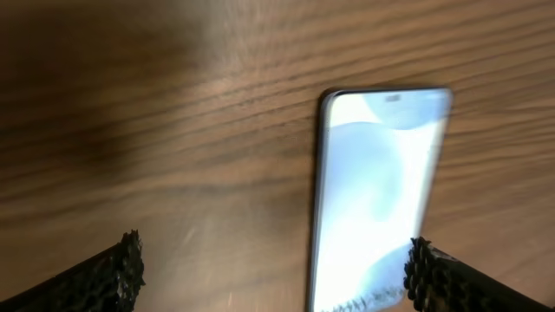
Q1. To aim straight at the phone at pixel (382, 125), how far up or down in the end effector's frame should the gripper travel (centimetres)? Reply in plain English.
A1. A correction of 2.4 cm up.

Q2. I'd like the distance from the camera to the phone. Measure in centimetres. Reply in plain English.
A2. 14.1 cm or so.

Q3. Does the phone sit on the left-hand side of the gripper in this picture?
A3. No.

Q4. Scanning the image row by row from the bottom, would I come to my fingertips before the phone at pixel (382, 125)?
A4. Yes.

